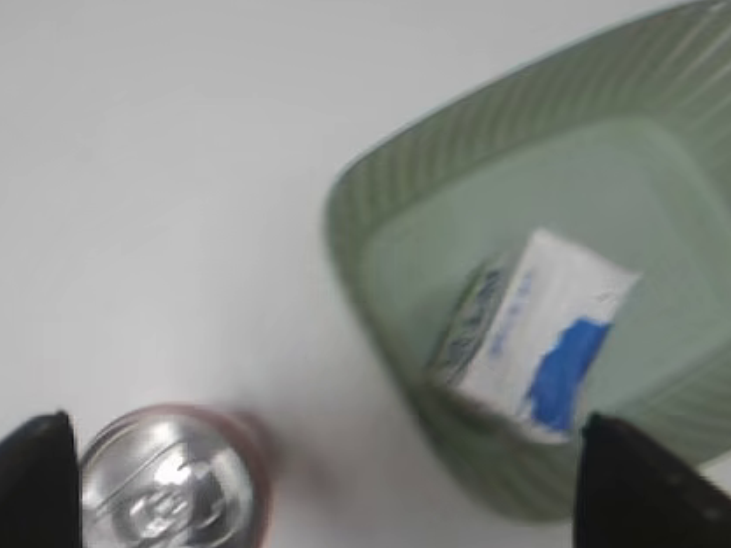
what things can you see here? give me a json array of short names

["green basket", "small white and blue box", "round shiny-topped object", "white surface", "dark gripper fingers"]

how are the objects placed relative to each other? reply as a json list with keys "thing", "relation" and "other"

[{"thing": "small white and blue box", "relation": "in", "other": "green basket"}, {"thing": "round shiny-topped object", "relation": "next to", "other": "green basket"}, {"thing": "green basket", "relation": "on", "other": "white surface"}]

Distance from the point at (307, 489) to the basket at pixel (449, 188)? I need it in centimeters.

16.3 cm

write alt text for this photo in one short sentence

a blurry view from a gripper of a green basket holding a small box, with a shiny round object nearby on a white surface.

